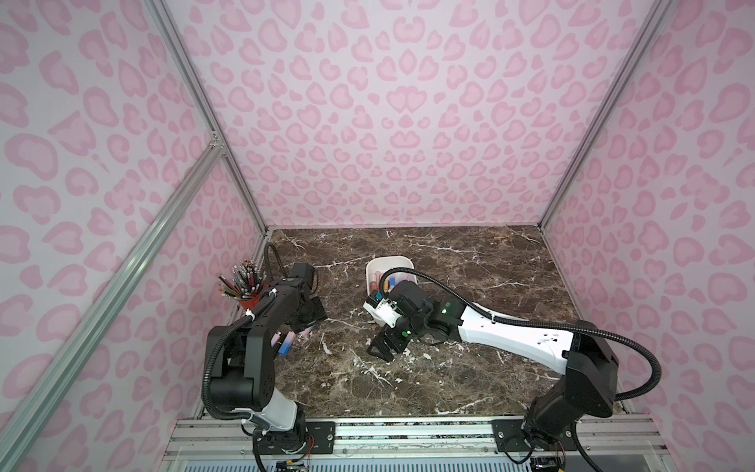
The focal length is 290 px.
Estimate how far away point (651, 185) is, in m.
0.785
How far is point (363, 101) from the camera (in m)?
0.898
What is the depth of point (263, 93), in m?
0.872
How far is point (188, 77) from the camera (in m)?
0.802
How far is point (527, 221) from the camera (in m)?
1.272
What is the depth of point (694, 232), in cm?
67.3
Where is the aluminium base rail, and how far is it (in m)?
(362, 444), 0.748 m
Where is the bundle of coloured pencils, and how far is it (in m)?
(245, 275), 0.869 m
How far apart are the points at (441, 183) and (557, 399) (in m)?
0.799
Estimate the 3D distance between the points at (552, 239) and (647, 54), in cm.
66.2
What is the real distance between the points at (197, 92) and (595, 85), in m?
1.146
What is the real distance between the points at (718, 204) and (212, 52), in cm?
126.3
